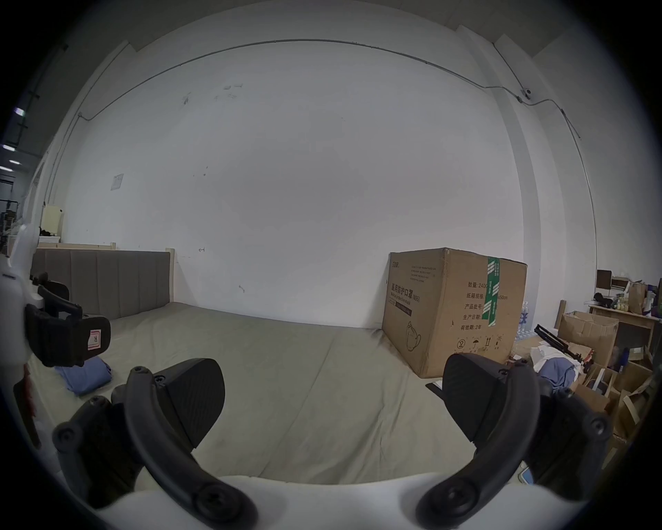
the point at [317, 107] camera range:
1.16 meters
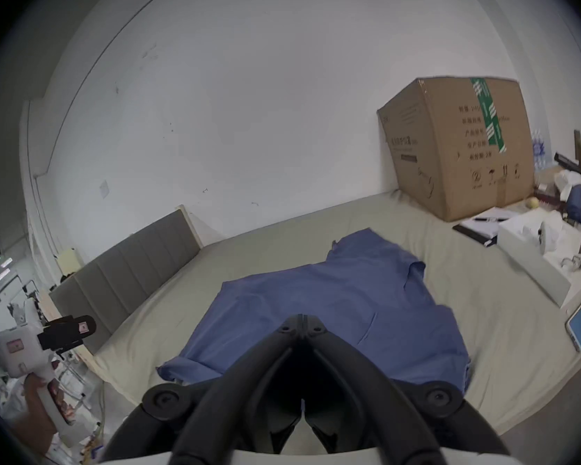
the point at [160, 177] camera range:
1.37 meters
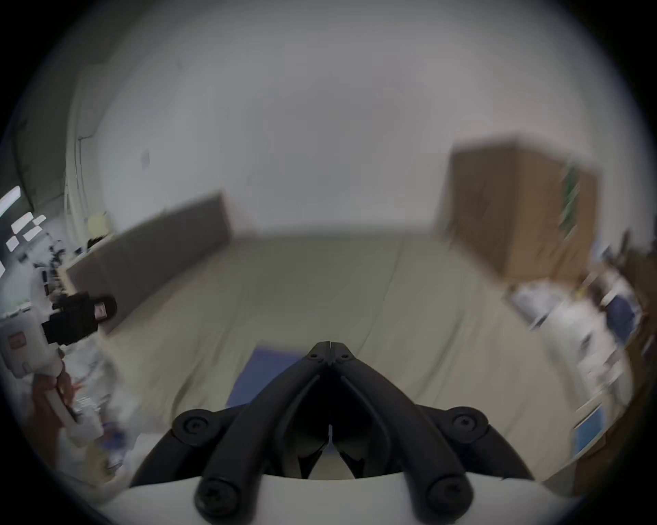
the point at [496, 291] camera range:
0.43 meters
